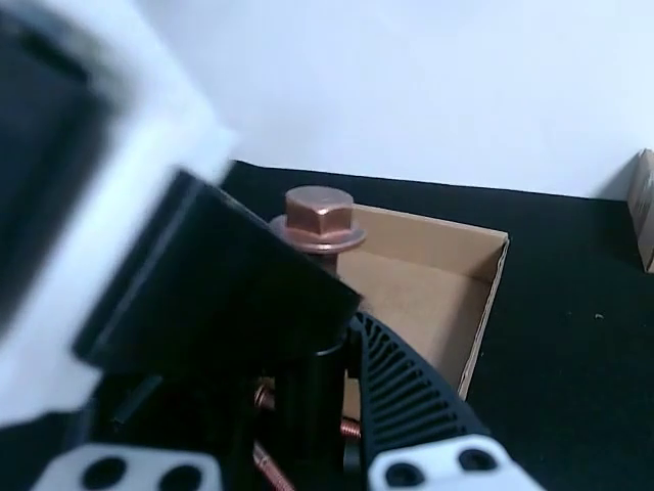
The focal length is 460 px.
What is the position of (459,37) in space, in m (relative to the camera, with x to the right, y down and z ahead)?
(0.116, -0.169, 0.392)

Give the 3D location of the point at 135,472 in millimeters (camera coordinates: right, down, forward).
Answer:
(-29, 36, 72)

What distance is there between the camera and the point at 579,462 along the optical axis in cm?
23.4

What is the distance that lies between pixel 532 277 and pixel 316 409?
0.924 ft

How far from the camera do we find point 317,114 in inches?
18.65

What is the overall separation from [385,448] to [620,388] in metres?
0.252

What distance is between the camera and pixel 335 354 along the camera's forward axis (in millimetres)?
115

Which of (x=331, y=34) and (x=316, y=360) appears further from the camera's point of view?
(x=331, y=34)

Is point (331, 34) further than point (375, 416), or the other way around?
point (331, 34)

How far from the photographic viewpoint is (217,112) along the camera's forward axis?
513 millimetres

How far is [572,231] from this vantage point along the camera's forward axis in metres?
0.394

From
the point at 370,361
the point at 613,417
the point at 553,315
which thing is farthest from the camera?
the point at 553,315

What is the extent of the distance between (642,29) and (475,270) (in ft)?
0.721

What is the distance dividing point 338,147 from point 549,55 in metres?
0.205

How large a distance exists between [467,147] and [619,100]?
0.124 metres

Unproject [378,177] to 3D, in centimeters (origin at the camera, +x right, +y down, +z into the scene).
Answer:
(6.0, -6.4, 48.9)

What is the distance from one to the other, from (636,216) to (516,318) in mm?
163

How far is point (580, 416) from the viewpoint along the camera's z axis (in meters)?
0.256

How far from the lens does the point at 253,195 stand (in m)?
0.480

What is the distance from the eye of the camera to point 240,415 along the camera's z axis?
0.088 meters

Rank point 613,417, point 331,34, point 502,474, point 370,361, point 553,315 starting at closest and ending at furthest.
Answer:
point 502,474, point 370,361, point 613,417, point 553,315, point 331,34

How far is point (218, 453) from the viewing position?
7.8 centimetres

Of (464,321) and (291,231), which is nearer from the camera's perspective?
(291,231)
